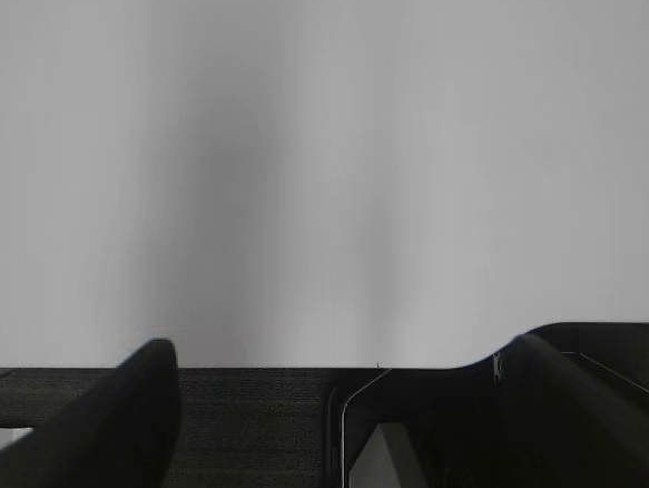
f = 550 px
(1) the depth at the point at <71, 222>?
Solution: Approx. 266 millimetres.
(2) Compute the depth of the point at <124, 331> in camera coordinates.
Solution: Approx. 266 millimetres.
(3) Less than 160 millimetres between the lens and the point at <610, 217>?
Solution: No.
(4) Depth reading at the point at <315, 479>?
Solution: Approx. 872 millimetres.
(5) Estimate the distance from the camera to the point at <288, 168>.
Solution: Approx. 266 millimetres.
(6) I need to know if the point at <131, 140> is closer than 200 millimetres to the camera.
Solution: No.
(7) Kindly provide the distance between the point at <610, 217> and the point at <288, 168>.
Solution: Approx. 157 millimetres.
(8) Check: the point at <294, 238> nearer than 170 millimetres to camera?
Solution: No.
